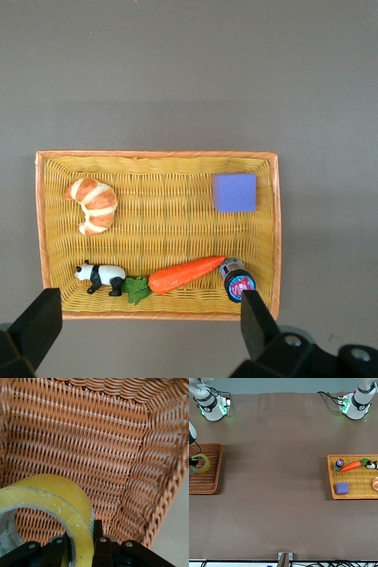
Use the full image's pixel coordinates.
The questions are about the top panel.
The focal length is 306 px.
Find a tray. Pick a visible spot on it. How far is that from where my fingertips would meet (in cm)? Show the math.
Where the fingertips would meet: at (151, 307), depth ≈ 16.4 cm
Tray: at (160, 221), depth ≈ 56.0 cm
Forward = object depth - fingertip depth = 56.0 - 16.4 = 39.6 cm
Right of the fingertips ≈ -0.8 cm
Down from the fingertips ≈ -1.0 cm
Total distance = sqrt(forward^2 + right^2 + down^2) = sqrt(39.6^2 + (-0.8)^2 + (-1.0)^2) = 39.6 cm
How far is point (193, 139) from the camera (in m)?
0.554
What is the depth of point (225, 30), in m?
0.540
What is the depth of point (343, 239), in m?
0.570
